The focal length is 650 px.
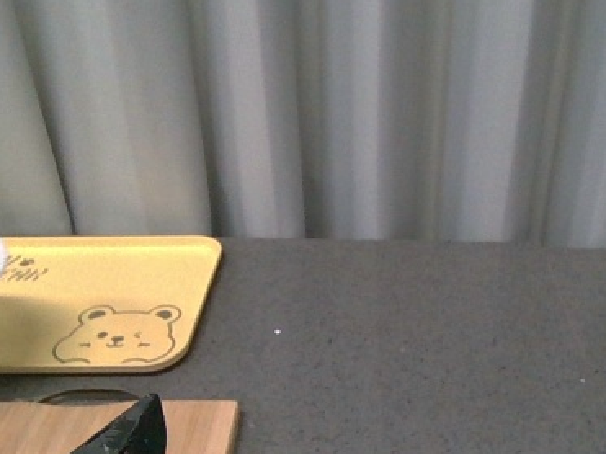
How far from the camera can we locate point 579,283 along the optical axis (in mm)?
639

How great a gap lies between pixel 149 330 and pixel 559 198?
0.464m

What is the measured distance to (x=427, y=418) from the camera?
1.558 feet

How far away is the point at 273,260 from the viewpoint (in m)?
0.724

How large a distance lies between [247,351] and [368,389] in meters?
0.117

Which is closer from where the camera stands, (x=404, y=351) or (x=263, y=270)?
(x=404, y=351)

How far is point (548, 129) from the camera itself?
69.1 cm

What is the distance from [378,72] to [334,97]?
0.061m

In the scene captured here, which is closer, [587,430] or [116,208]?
[587,430]

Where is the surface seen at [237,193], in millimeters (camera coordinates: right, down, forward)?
(-72, -37, 744)

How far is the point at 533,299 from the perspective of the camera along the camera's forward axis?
0.617 meters

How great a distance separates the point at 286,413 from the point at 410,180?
0.339 m

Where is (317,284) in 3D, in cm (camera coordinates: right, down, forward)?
(1.6, 6.0, 66.9)

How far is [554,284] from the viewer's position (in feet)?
2.105

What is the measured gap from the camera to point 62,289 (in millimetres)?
670

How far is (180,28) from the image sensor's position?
2.196ft

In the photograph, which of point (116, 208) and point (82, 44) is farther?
point (116, 208)

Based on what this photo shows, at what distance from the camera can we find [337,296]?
64.5 centimetres

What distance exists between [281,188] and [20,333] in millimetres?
298

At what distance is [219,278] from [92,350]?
0.161 m

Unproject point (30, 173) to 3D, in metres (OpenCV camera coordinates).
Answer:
(-0.292, -0.056, 0.735)

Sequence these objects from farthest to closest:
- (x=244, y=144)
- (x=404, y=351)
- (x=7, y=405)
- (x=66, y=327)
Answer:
(x=244, y=144) → (x=66, y=327) → (x=404, y=351) → (x=7, y=405)

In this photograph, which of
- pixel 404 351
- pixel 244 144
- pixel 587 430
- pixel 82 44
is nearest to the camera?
pixel 587 430
